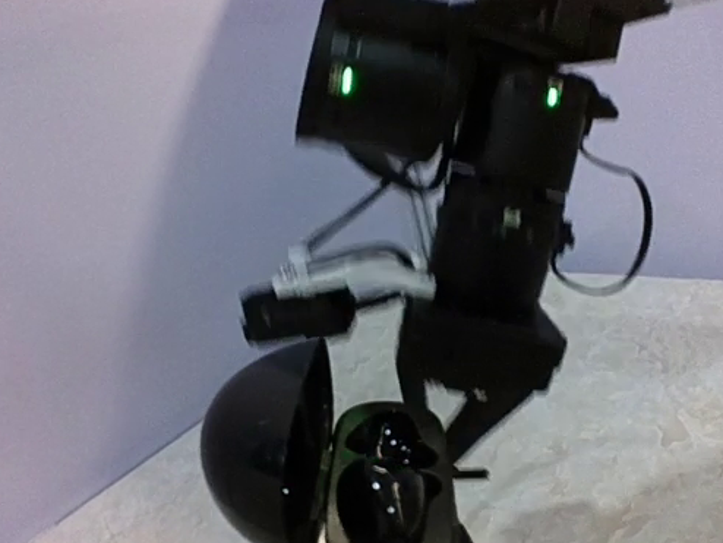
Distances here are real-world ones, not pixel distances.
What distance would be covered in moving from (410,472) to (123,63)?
607mm

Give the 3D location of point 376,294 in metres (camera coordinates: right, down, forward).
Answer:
(0.007, 0.011, 0.233)

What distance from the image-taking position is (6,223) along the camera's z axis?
1.428 ft

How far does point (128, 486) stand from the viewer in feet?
1.608

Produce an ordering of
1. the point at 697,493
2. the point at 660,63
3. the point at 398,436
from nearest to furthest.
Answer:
the point at 398,436 → the point at 697,493 → the point at 660,63

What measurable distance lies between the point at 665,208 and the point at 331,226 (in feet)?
1.688

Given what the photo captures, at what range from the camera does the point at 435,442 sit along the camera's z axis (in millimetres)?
81

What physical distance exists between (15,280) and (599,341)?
0.657m

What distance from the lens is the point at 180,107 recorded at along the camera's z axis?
0.584 m

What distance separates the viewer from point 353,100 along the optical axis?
0.192 metres

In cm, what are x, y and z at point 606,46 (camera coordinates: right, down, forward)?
(10.2, -9.6, 17.8)

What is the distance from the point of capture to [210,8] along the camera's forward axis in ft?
1.968

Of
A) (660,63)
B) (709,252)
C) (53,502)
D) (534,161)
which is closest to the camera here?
(534,161)

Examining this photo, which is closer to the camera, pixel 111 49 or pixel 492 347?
pixel 492 347

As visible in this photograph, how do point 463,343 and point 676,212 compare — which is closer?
point 463,343

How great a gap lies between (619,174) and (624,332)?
271 millimetres

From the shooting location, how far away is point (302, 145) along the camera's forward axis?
739 millimetres

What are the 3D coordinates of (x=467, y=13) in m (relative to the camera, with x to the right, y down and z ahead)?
(0.041, -0.102, 0.176)

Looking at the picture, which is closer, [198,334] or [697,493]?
[697,493]

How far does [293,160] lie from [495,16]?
0.573m

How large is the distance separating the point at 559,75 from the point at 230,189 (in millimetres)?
533

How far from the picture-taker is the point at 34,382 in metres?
0.458

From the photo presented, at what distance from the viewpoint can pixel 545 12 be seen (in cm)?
17.4
